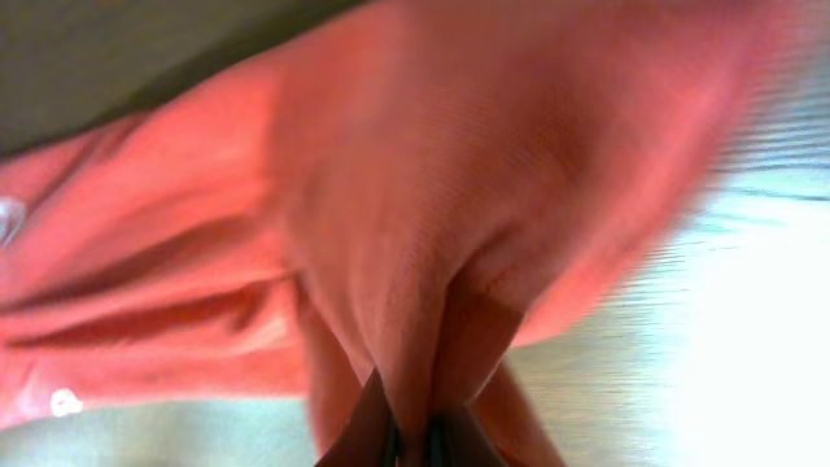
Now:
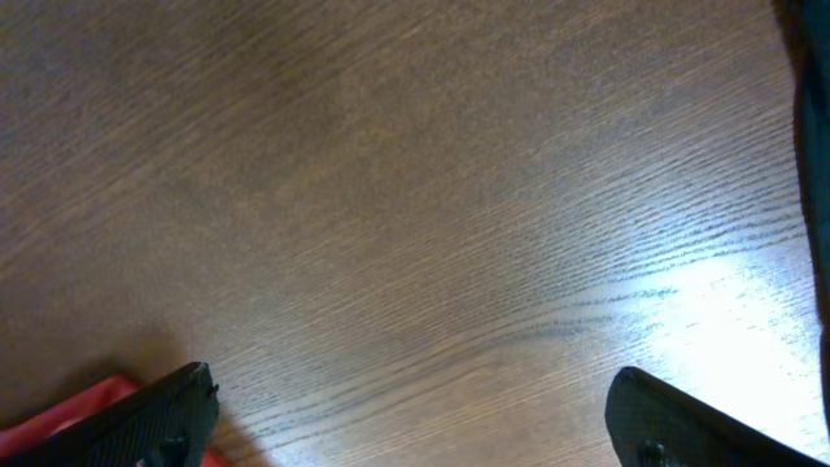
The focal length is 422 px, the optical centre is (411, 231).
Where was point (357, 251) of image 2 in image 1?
[454, 20]
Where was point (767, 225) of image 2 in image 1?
out of view
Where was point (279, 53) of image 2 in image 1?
out of view
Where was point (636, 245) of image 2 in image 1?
out of view
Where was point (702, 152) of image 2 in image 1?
out of view
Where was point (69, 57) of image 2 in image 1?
out of view
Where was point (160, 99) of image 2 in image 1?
out of view
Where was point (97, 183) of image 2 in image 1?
out of view
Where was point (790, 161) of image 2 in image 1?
out of view
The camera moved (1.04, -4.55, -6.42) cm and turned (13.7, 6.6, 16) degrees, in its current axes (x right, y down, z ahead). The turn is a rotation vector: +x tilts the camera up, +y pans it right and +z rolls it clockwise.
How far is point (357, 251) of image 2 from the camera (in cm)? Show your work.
In image 1: (454, 20)
Lens distortion: small
Without the rotation = (454, 20) rotated by (-13.7, -6.6, -16) degrees = (363, 136)
Shift in y = 136 - 251 = -115 px
Pixels from centre = 136 - 231 = -95 px
Depth = (focal length × move down - pixels from centre × move ahead) / shift = (422 × (-4.55) - (-95) × (-6.42)) / (-115) = (-1920.1 - 609.9) / (-115) = -2530 / (-115) = 22.0 cm
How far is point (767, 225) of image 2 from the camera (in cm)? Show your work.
In image 1: out of view, so can't triangulate
Depth ≈ 20.0 cm
